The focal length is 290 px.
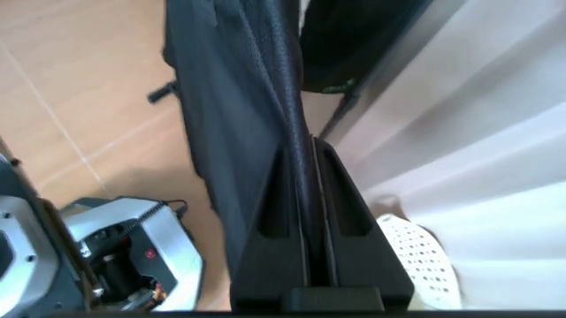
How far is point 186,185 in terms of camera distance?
122.3cm

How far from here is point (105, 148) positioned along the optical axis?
120.5 centimetres

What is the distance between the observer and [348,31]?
59.2 cm

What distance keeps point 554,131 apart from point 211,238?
3.600 ft

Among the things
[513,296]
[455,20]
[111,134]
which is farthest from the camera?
[111,134]

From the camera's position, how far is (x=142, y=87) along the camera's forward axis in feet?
4.325

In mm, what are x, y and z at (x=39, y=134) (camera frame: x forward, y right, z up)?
(1173, -1001, 100)

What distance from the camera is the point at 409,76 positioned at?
0.691 metres

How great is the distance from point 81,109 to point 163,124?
1.152 ft

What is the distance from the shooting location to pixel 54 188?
3.673ft

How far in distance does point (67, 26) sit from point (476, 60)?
1.672 metres

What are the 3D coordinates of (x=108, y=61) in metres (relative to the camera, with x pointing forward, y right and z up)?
(1.329, -0.807, 0.458)

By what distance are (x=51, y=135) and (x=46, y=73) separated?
307 mm

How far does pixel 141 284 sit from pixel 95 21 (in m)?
1.269

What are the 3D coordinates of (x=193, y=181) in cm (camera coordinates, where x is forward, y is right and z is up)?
(123.0, -37.5, -9.8)

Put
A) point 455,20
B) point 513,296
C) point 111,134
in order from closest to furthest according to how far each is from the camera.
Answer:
point 455,20 → point 513,296 → point 111,134

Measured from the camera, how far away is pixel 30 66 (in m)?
1.259

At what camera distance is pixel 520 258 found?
29.77 inches

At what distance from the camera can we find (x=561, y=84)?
46.3cm

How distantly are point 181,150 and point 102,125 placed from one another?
1.171 feet

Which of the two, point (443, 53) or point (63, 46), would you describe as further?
point (63, 46)

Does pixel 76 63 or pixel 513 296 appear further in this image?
pixel 76 63

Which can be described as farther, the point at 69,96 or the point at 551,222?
the point at 69,96
